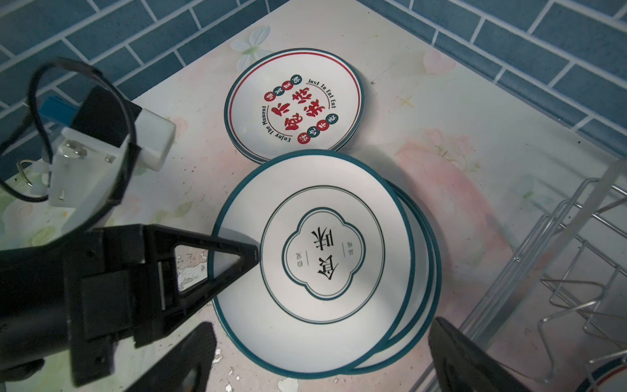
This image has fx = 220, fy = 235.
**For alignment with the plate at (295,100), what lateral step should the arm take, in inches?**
1.3 inches to the left

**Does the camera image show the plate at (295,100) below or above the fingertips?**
above

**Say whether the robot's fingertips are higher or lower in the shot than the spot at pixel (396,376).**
higher

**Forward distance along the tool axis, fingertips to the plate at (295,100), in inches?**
12.1 inches

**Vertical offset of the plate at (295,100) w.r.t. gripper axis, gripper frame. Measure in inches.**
2.8 inches up

